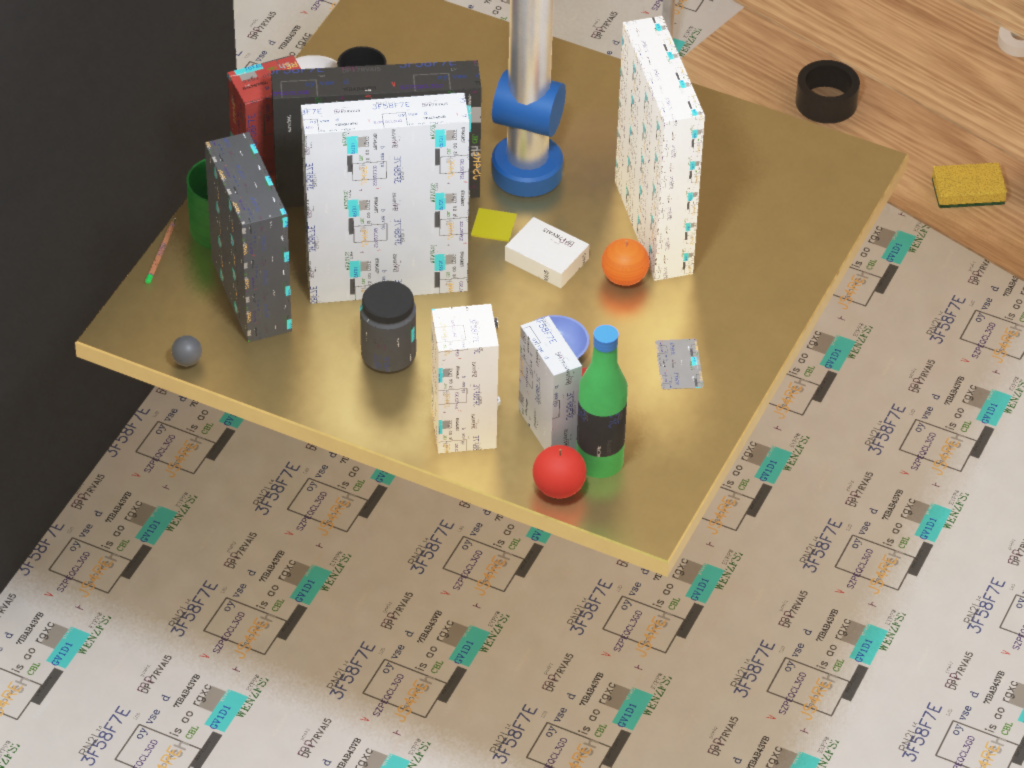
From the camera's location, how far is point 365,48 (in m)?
5.02

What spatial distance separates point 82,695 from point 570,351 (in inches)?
42.99

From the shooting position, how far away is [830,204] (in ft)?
16.38

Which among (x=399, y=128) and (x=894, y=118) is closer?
(x=399, y=128)

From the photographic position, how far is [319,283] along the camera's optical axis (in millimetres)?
4826

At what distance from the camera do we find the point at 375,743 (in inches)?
206.32

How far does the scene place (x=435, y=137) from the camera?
183.49 inches

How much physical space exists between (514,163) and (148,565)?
91.0 centimetres

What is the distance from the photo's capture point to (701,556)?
548.3 cm

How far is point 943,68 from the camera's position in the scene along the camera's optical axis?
585.5 centimetres

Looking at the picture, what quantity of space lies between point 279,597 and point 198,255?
704 mm

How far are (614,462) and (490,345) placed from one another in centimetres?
23.2

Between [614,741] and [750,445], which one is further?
[750,445]

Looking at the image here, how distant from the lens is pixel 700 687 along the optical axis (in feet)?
17.45

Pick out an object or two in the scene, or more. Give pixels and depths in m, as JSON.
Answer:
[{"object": "box", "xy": [548, 384], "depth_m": 4.589}]

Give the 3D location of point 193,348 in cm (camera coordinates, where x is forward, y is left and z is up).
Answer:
(474.7, 40.6, 4.5)

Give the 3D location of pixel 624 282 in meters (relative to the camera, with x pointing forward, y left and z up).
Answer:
(4.858, -0.147, 0.132)

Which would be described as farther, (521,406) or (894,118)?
(894,118)
